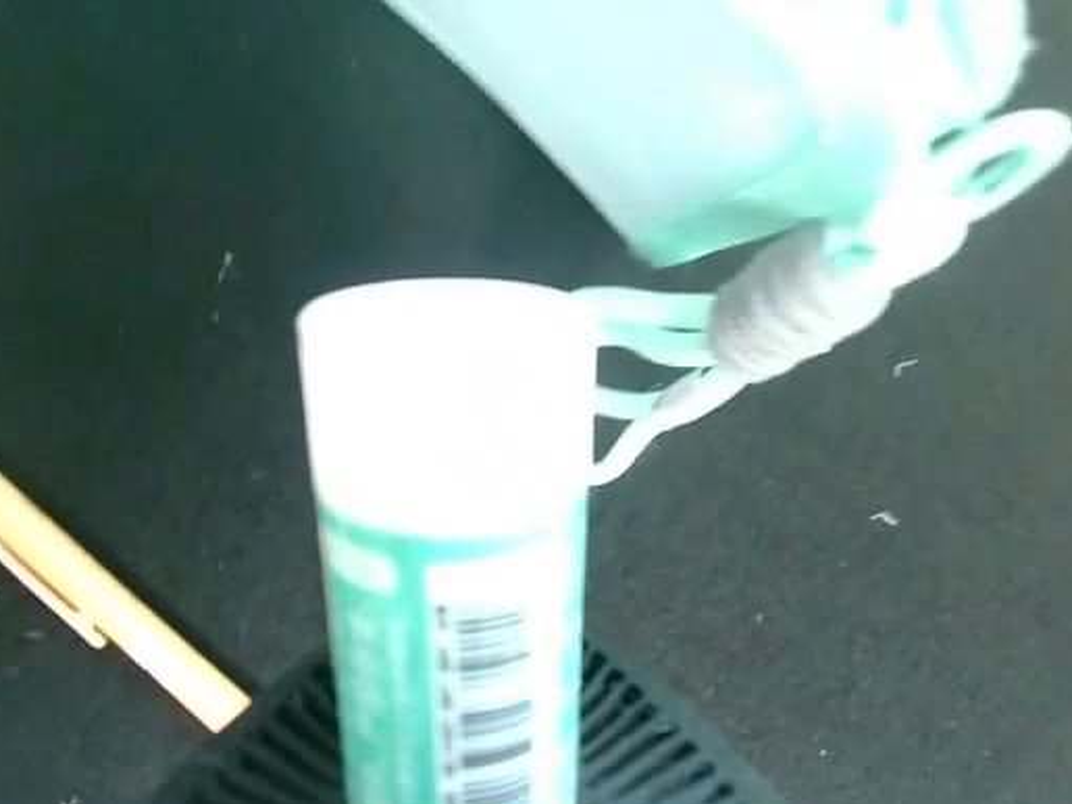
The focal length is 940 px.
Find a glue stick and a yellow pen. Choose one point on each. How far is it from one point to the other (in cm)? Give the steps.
Glue stick: at (446, 503), depth ≈ 7.4 cm
Yellow pen: at (84, 594), depth ≈ 24.0 cm
Offset across the image ≈ 10.6 cm
Depth offset = 24.0 - 7.4 = 16.6 cm
Straight-line distance = √(offset across the image² + depth offset²) = √(10.6² + 16.6²) = 19.7 cm
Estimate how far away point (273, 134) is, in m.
0.28
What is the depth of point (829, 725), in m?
0.30
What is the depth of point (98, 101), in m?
0.27
